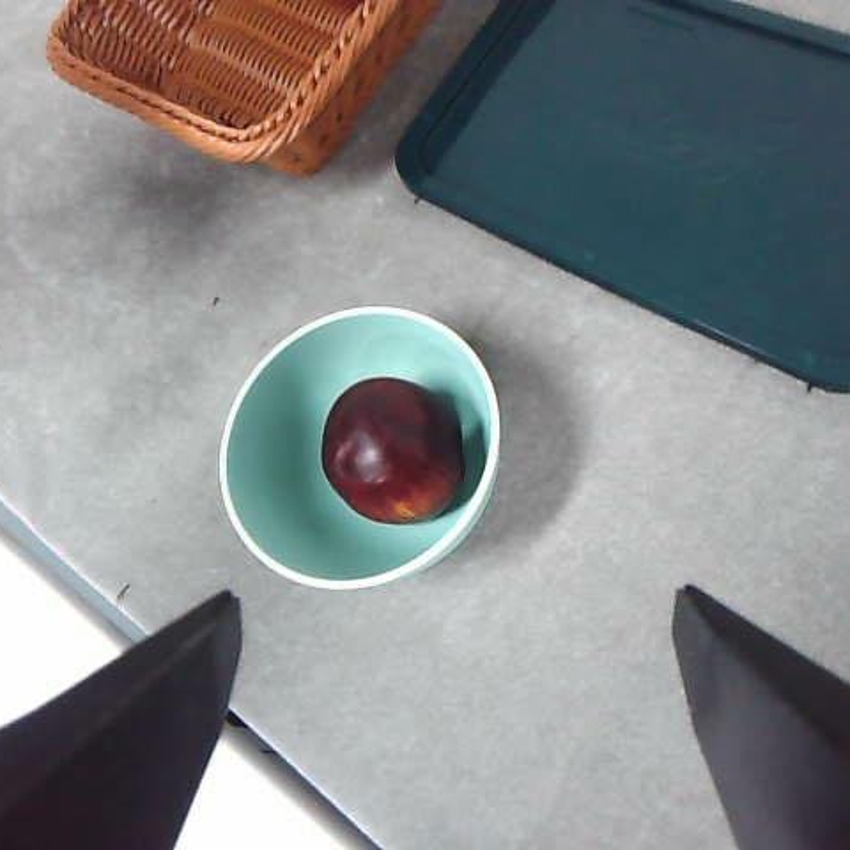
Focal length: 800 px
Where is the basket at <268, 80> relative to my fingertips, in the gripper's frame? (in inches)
left 4.3 in, up 3.5 in and forward 15.8 in
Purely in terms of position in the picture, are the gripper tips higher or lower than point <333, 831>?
higher
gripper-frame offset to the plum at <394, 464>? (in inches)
left 1.0 in, down 2.2 in and forward 7.2 in
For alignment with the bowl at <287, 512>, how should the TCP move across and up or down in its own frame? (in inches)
left 2.9 in and down 3.5 in
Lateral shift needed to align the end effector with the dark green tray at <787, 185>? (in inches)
right 5.9 in
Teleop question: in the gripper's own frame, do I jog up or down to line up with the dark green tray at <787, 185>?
up
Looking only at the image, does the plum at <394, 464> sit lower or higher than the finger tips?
higher
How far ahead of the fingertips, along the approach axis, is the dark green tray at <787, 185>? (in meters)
roughly 0.276 m
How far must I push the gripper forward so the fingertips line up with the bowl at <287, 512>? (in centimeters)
roughly 20.1 cm
